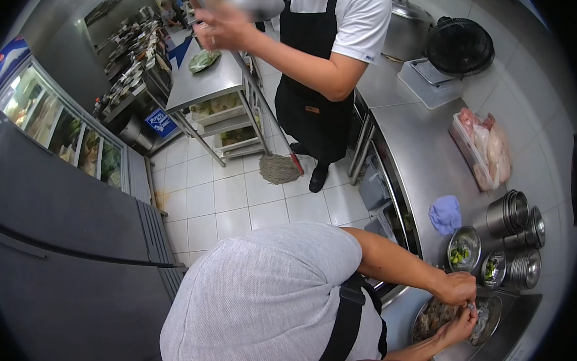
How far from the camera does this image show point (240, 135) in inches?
60.50

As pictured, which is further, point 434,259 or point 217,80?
point 217,80

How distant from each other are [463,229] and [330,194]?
1.115 m

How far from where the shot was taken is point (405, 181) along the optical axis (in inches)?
25.46

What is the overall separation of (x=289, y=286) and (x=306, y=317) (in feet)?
0.107

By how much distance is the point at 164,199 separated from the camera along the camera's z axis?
5.794 feet

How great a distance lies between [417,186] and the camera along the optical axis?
24.87 inches

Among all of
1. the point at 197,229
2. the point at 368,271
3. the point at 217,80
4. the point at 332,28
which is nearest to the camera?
the point at 368,271

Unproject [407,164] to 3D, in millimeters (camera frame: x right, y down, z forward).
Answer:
(453, -61, 670)

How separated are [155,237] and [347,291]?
1543 millimetres

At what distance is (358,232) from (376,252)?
5.1 cm

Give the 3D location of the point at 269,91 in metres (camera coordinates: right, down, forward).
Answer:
(-0.209, -1.009, 2.128)

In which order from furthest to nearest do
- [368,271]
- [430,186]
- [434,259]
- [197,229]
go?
[197,229] > [430,186] > [434,259] > [368,271]

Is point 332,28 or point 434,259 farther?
point 434,259

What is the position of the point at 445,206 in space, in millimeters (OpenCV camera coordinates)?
(558, 89, 551)

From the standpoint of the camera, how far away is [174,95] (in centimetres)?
102.1

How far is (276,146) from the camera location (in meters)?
1.801

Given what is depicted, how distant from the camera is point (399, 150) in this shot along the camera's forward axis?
0.694 meters

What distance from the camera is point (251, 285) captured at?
12.6 centimetres

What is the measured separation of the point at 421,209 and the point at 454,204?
5.60 inches

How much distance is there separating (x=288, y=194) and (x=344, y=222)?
48.9cm

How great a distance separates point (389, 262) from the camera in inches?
12.28
